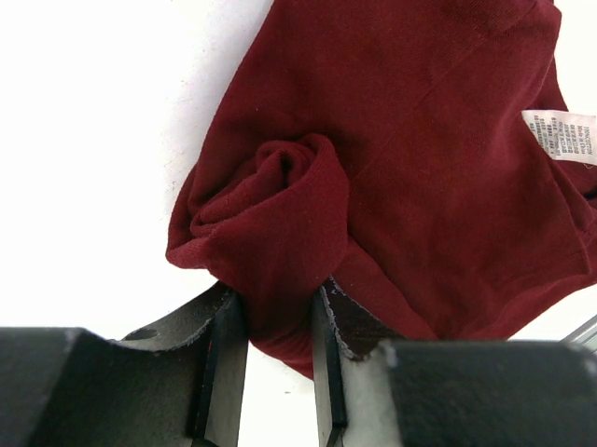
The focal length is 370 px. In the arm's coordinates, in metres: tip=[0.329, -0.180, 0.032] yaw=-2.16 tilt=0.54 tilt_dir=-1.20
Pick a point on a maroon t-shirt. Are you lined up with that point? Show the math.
Maroon t-shirt: pixel (371, 157)
Going straight down, the gripper lands at: (282, 269)
Error right in the picture ≈ 0.039 m
Error up in the picture ≈ 0.042 m
Picture right, in the arm's axes = (cos(yaw), sin(yaw)) = (cos(-2.16), sin(-2.16)) = (-0.556, -0.831)
Picture up, in the arm's axes = (-sin(yaw), cos(yaw)) = (0.831, -0.556)
Move = error right × picture right + error up × picture up = 0.039 × (-0.556, -0.831) + 0.042 × (0.831, -0.556) = (0.013, -0.056) m
Goal = tip + move = (0.329, -0.180) + (0.013, -0.056) = (0.342, -0.236) m
Distance to move = √(0.013² + (-0.056)²) = 0.057 m
Lined up (within 0.02 m)? 0.057 ≥ 0.02, so no
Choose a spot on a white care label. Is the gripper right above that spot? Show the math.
White care label: pixel (566, 135)
Going straight down, the gripper lands at: (282, 269)
Error right in the picture ≈ 0.127 m
Error up in the picture ≈ 0.049 m
Picture right, in the arm's axes = (cos(yaw), sin(yaw)) = (cos(-2.16), sin(-2.16)) = (-0.556, -0.831)
Picture up, in the arm's axes = (-sin(yaw), cos(yaw)) = (0.831, -0.556)
Move = error right × picture right + error up × picture up = 0.127 × (-0.556, -0.831) + 0.049 × (0.831, -0.556) = (-0.030, -0.133) m
Goal = tip + move = (0.329, -0.180) + (-0.030, -0.133) = (0.299, -0.313) m
Distance to move = √((-0.030)² + (-0.133)²) = 0.136 m
Lined up (within 0.02 m)? 0.136 ≥ 0.02, so no
